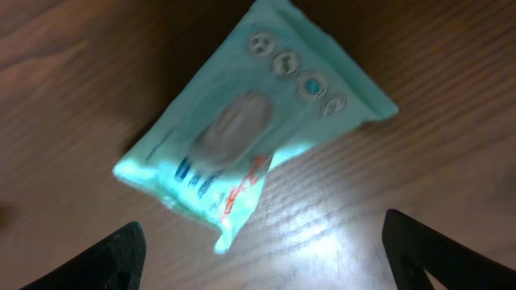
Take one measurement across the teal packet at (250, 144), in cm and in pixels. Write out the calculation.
Actual size ≈ 11.6 cm
Endpoints: (189, 216), (337, 43)
Size in the image = sqrt((337 - 189)^2 + (216 - 43)^2) = 228 px
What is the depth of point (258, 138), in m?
0.122
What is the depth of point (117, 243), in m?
0.080
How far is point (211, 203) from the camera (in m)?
0.134
